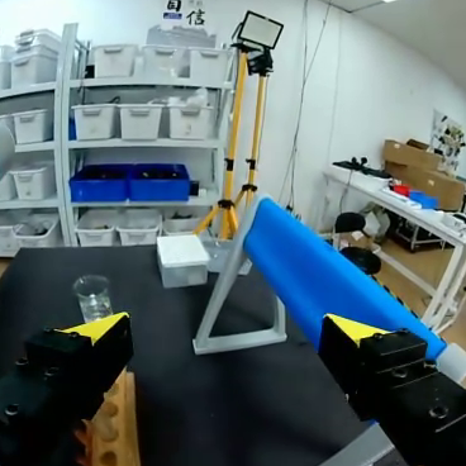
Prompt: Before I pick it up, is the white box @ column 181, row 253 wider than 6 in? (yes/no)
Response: no

